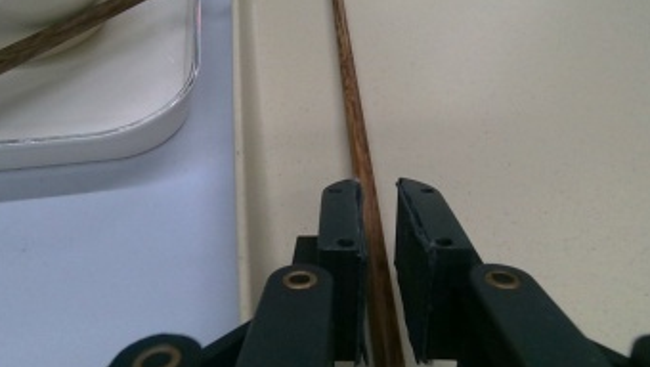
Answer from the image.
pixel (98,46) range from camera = 171 mm
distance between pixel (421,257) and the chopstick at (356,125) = 79 mm
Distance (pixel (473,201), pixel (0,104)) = 167 mm
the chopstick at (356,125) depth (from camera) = 148 mm
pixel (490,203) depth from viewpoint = 132 mm
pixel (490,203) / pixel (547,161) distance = 31 mm
